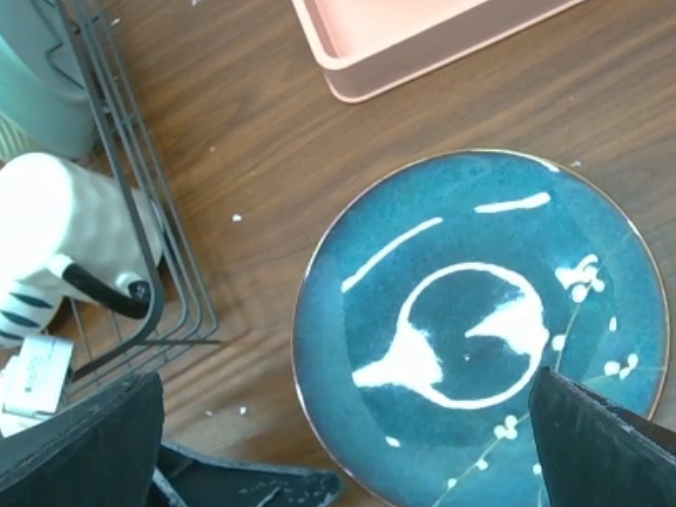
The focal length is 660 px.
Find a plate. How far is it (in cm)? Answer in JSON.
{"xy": [479, 270], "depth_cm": 39.1}
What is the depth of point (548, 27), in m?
0.411
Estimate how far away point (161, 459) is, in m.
0.305
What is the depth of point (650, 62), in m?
0.384
